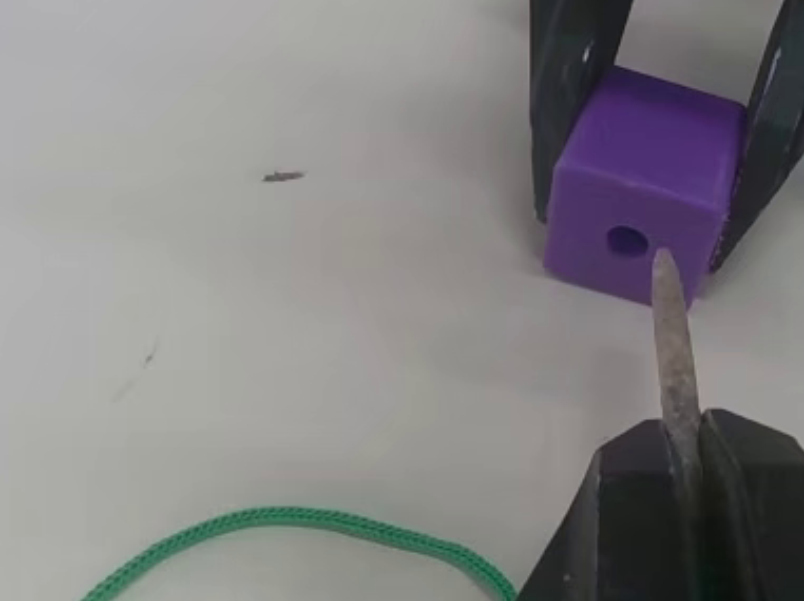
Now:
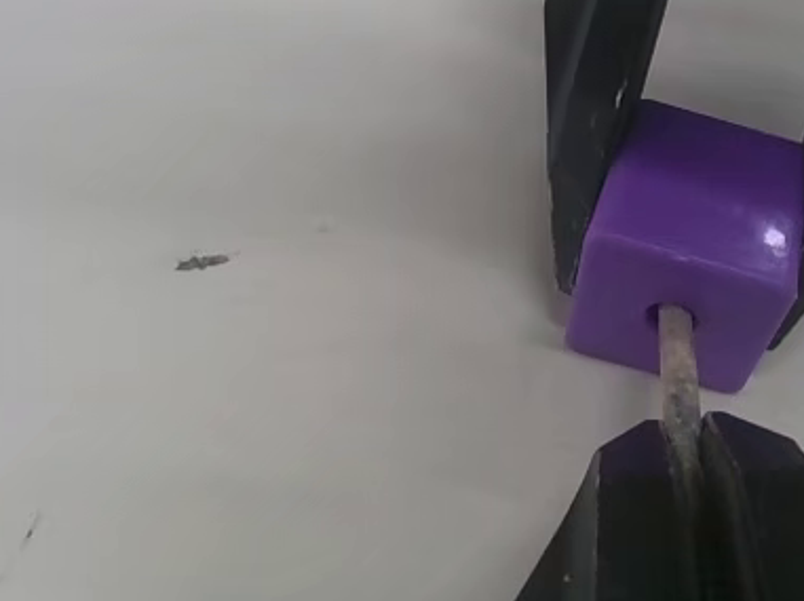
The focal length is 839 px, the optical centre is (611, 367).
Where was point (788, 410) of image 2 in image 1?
[728, 319]
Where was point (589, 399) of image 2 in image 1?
[560, 308]
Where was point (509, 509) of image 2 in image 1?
[484, 379]
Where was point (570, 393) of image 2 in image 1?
[544, 296]
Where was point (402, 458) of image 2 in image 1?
[401, 336]
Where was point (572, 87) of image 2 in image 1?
[545, 40]
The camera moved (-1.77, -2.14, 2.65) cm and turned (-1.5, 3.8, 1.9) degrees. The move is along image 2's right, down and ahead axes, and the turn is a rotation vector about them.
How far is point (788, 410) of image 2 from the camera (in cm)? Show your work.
Same point in image 1: (728, 319)
Lens distortion: small
With the camera's turn undone = (728, 319) rotated by (1.5, -3.8, -1.9) degrees = (670, 294)
Parallax in x = 670 - 788 = -118 px
Pixels from centre = 670 - 611 = 59 px
Depth = (focal length · move right - pixels from centre · move ahead) / parallax = (839 · (-1.77) - 59 · 2.65) / (-118) = (-1485.03 - 156.35) / (-118) = -1641.38 / (-118) = 13.9 cm
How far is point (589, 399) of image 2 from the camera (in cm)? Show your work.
Same point in image 1: (560, 308)
Lens distortion: small
With the camera's turn undone = (560, 308) rotated by (1.5, -3.8, -1.9) degrees = (501, 288)
Parallax in y = 288 - 399 = -111 px
Pixels from centre = 288 - 367 = -79 px
Depth = (focal length · move down - pixels from centre · move ahead) / parallax = (839 · (-2.14) - (-79) · 2.65) / (-111) = (-1795.46 - (-209.35)) / (-111) = -1586.11 / (-111) = 14.3 cm
